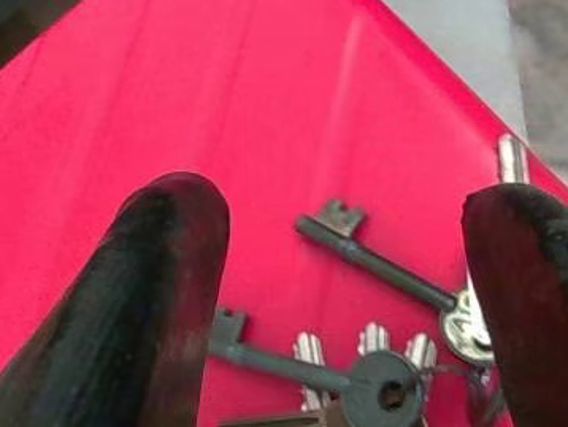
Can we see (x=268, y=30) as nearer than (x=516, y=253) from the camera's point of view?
No

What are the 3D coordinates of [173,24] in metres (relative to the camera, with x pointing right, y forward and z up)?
(-0.043, 0.246, 0.073)

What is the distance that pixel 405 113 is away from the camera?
0.617ft

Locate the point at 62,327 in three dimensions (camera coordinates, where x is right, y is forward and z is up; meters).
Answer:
(-0.021, 0.065, -0.011)

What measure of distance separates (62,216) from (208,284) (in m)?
0.165

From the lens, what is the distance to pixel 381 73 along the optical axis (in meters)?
0.196

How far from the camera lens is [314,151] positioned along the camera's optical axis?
7.80 inches

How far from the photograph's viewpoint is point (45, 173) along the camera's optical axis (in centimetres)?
24.9

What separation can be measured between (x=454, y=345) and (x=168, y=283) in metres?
0.101

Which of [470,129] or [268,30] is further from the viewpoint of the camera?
[268,30]

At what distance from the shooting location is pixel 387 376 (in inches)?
5.89

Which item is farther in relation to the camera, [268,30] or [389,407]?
[268,30]

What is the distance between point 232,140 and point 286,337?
70mm

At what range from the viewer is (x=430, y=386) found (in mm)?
155

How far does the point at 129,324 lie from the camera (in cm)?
6.4

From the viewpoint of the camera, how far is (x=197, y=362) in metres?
0.081

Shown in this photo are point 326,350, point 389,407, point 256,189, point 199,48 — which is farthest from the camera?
point 199,48

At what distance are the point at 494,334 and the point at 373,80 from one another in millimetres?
121

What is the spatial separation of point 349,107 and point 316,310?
0.063m

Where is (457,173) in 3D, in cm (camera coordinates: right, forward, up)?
(4.8, 17.5, 1.1)

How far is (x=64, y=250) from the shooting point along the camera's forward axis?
23.3cm

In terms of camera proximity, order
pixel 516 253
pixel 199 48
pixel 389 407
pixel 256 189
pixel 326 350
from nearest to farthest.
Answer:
pixel 516 253, pixel 389 407, pixel 326 350, pixel 256 189, pixel 199 48

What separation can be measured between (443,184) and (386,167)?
0.059ft
